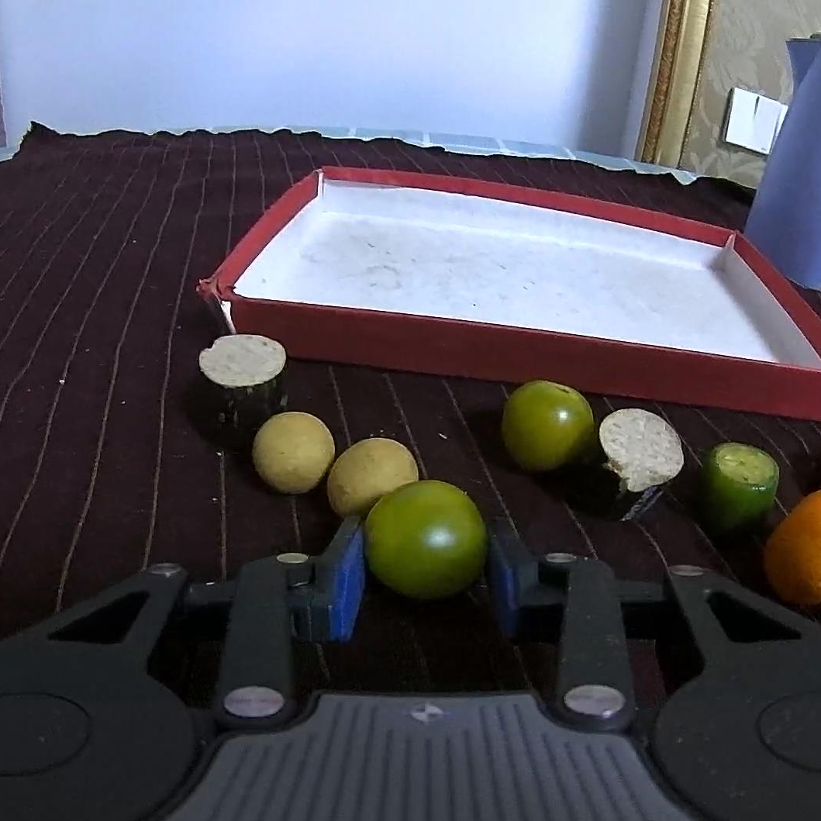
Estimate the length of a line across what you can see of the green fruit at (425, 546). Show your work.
True size ≈ 3.0 cm
Edge pixels: (425, 480), (425, 599)
Apparent size = 599 − 480 = 119 px
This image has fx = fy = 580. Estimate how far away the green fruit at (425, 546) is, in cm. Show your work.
Distance = focal length × true size / apparent size = 580 × 3.0 / 119 = 14.6 cm
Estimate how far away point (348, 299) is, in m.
0.298
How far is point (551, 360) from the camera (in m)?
0.239
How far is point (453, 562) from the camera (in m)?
0.134
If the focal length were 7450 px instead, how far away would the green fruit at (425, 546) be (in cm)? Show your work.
Distance = focal length × true size / apparent size = 7450 × 3.0 / 119 = 187.8 cm
